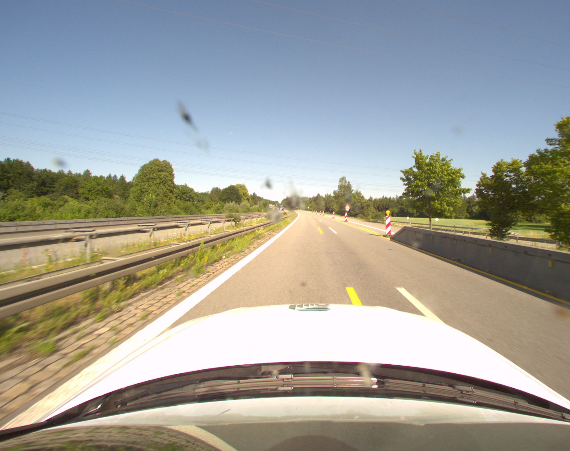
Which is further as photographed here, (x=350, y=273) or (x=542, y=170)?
(x=542, y=170)

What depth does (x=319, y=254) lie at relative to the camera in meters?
8.47

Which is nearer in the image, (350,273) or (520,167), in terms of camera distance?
(350,273)

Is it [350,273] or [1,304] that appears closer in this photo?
[1,304]

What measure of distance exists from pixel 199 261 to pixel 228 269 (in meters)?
0.75

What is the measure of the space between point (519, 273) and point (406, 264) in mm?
2308

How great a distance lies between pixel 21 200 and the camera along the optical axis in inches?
679

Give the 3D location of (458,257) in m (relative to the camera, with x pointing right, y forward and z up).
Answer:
(5.11, 7.00, -0.93)

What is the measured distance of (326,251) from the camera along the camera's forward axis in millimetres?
9063

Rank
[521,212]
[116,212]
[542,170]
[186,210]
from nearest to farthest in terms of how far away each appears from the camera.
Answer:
[542,170]
[521,212]
[116,212]
[186,210]

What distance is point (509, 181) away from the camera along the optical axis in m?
14.1

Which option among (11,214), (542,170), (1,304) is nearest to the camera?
(1,304)

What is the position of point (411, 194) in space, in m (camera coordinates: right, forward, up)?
(13.74, 25.75, 3.25)

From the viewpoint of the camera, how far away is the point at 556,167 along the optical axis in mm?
10388

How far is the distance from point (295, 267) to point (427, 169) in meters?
22.3

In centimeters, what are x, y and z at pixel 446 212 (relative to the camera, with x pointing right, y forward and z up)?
(1663, 2429, 132)

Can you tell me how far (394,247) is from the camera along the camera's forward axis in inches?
370

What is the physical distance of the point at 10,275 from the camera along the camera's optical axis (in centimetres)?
402

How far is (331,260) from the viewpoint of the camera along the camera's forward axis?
7.35 meters

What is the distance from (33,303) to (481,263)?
8.21m

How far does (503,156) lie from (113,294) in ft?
70.3

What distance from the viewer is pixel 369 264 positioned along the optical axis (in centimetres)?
656

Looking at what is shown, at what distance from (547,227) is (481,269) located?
10.9m
